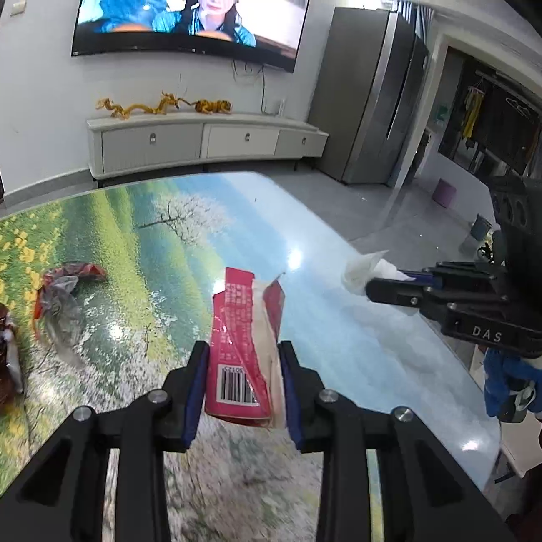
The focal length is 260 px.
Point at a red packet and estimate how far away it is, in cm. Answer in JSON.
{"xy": [243, 386], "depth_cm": 9.7}
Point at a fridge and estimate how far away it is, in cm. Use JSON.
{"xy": [366, 140], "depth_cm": 168.3}
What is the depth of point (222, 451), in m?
0.136
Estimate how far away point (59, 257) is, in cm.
22.6
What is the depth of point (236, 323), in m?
0.115
